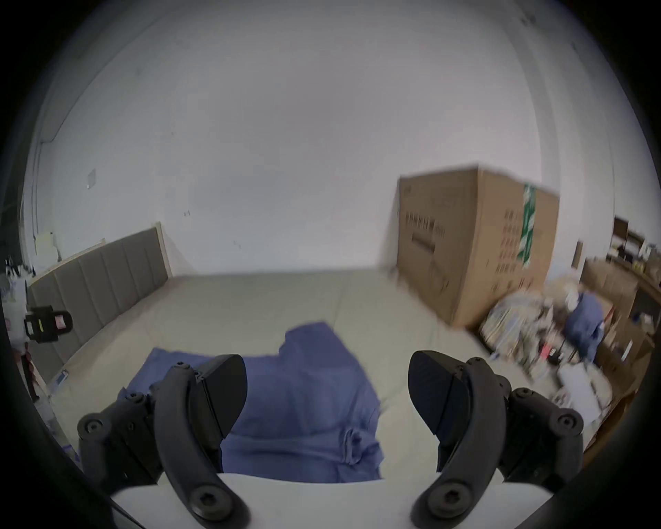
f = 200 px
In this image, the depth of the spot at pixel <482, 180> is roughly 0.400 m.
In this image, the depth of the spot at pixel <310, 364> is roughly 0.475 m.
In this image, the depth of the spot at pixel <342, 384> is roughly 0.411 m.
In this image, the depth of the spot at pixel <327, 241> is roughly 1.068 m.
